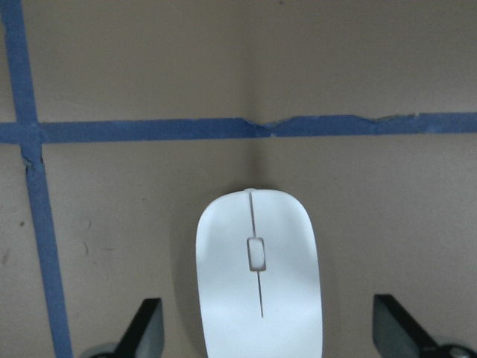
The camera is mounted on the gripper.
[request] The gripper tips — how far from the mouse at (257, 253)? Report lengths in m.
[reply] The mouse at (257, 253) sits 0.02 m from the gripper's fingertips.
